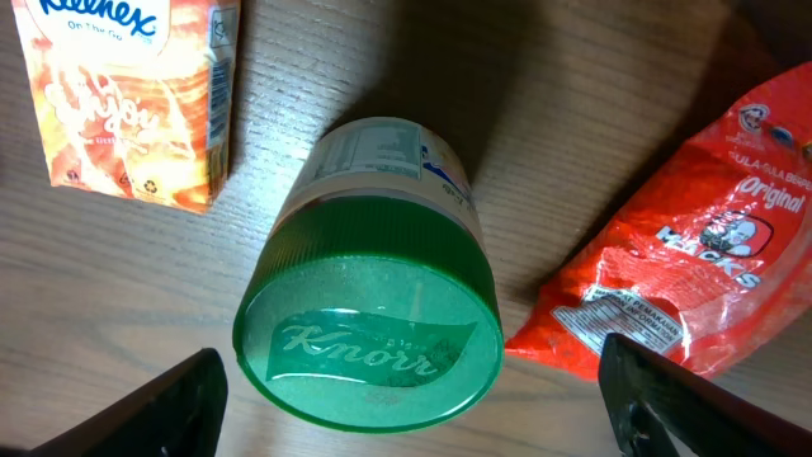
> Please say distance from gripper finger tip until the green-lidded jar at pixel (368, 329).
1.4 centimetres
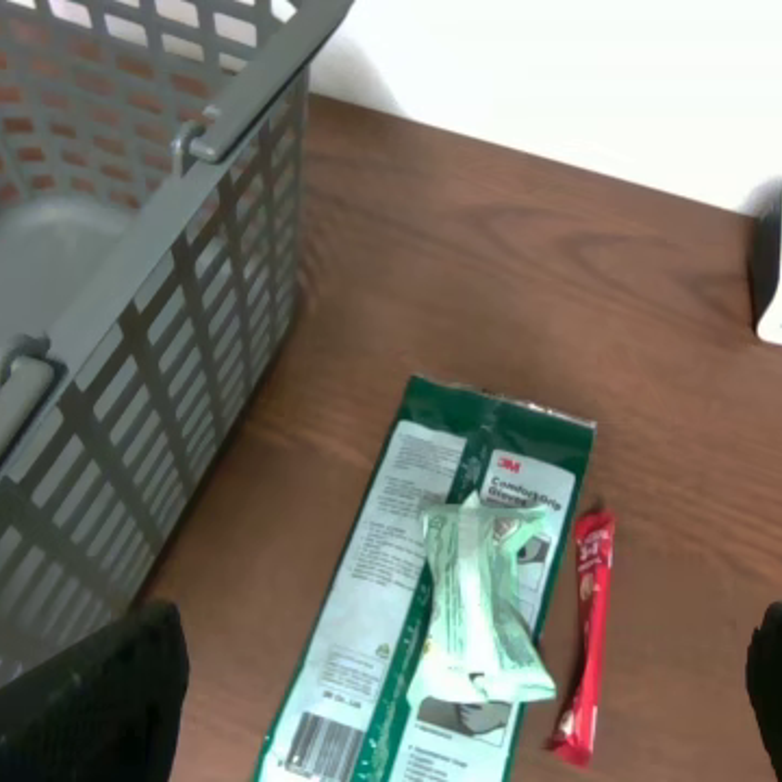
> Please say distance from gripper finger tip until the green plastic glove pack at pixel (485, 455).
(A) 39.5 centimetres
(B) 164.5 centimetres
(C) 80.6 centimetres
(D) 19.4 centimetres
A
